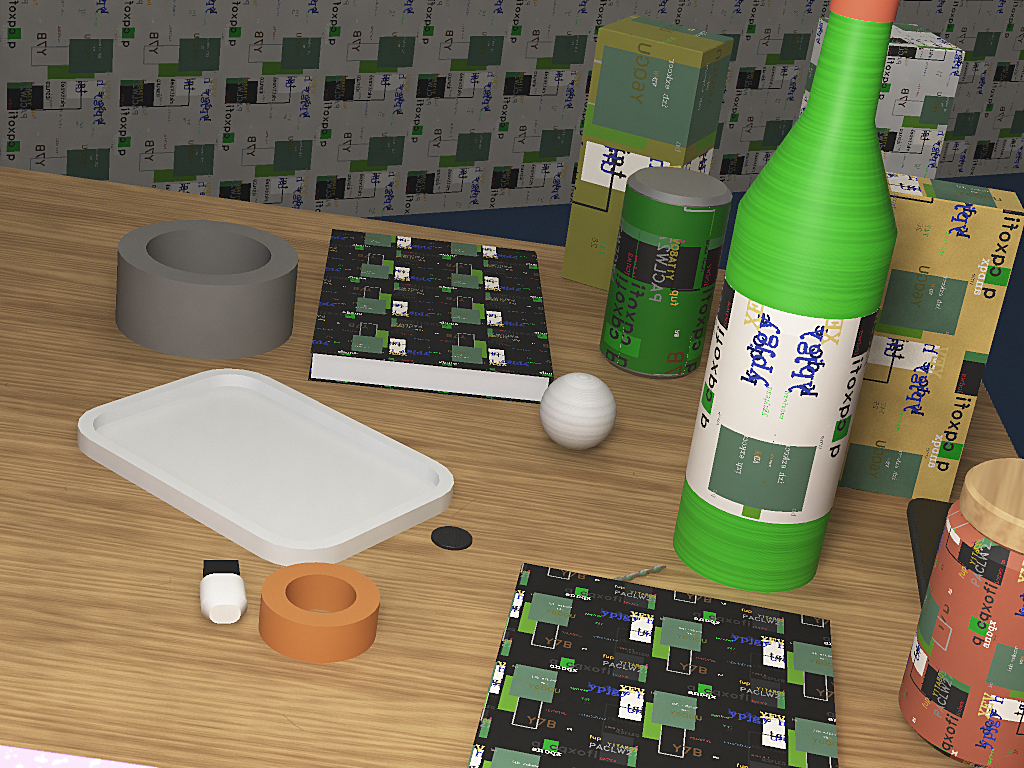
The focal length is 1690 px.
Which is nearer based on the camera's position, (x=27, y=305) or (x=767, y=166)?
(x=767, y=166)

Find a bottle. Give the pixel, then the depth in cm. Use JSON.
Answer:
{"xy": [794, 327], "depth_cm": 78.7}

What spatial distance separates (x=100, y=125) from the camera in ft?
11.888

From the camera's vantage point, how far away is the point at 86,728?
2.232 ft

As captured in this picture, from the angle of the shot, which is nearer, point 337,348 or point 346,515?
point 346,515

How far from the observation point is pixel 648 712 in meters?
0.720

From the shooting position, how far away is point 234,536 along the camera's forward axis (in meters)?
0.823

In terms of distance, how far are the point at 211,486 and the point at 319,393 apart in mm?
137

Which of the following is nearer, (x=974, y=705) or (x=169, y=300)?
(x=974, y=705)

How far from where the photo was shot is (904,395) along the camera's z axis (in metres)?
0.937

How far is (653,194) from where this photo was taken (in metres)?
1.021

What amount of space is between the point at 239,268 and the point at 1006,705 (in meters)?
0.570

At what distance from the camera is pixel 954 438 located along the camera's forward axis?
944mm

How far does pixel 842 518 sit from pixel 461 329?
269mm

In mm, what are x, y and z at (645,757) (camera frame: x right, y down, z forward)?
(55, 153, 691)

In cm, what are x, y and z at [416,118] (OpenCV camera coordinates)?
(-22.7, -63.2, 401.8)

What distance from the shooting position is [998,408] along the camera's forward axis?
138.23 inches

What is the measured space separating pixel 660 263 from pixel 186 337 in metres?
0.290
